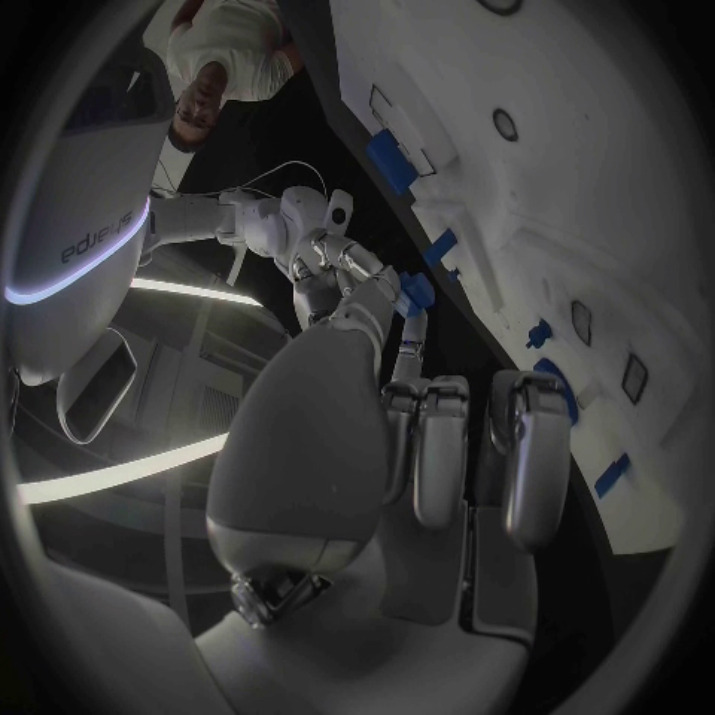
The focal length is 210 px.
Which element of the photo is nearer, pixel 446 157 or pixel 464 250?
pixel 446 157

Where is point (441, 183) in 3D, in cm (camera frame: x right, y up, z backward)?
(7.9, 13.5, -15.5)

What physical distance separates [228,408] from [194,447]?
86.6cm

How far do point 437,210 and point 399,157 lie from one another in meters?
0.061

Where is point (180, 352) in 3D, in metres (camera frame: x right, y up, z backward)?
(-1.908, 0.068, -1.658)

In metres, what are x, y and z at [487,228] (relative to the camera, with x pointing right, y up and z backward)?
(0.104, 0.085, -0.130)

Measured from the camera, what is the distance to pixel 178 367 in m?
1.603

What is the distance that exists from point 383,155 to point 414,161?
0.211 feet

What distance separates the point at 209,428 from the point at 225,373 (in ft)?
1.879

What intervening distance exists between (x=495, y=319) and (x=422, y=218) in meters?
0.153

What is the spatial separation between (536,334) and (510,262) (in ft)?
0.164

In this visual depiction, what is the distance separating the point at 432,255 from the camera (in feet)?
0.623

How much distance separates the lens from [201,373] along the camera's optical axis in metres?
1.869

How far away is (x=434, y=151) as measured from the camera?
0.103 meters

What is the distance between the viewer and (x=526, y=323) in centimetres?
15.2

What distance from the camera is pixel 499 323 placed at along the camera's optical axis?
234 millimetres

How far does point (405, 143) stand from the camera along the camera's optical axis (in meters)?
0.121

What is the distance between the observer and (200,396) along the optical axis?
5.906ft

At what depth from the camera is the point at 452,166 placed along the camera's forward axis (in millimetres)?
118
